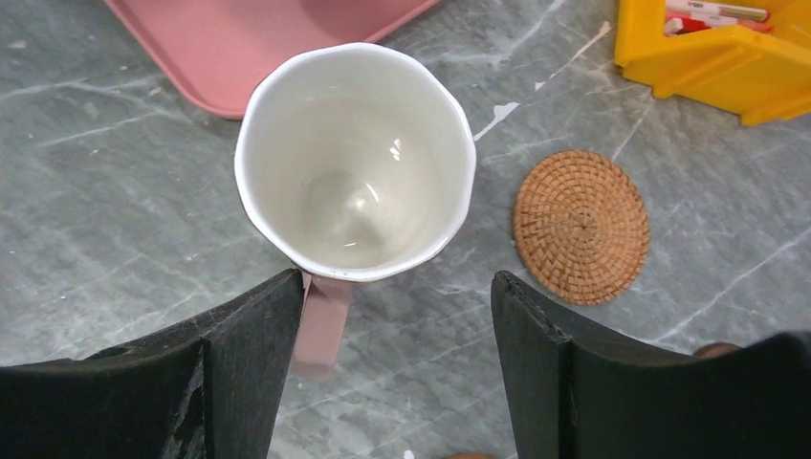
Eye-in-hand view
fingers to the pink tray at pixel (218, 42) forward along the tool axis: 15.6 cm.
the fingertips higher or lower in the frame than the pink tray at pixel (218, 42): Lower.
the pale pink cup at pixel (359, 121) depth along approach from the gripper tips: 6.9 cm.
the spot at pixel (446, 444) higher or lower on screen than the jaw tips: Lower.
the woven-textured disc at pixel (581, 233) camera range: 28.4 cm.
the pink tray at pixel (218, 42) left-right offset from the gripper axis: Left by 10.9 cm.
